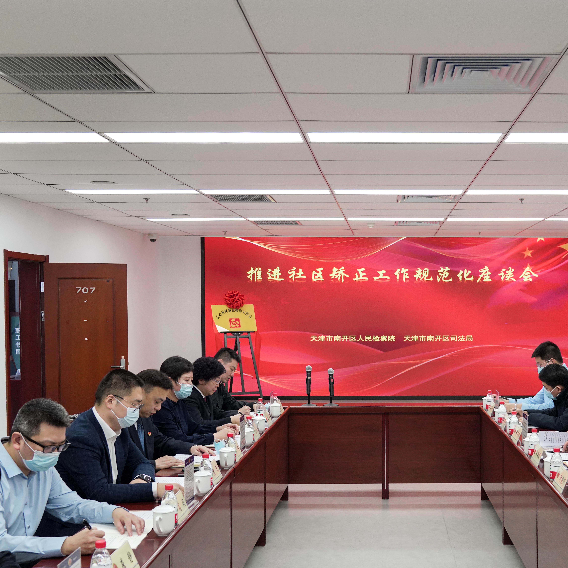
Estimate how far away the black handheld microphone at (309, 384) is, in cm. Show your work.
Edge pixels: (308, 364), (308, 404)
Real size across the view ≈ 33.8 cm
Apparent size = 404 − 364 = 40 px
Focal length ≈ 780 px
Distance = focal length × real size / apparent size = 780 × 33.8 / 40 = 659.1 cm
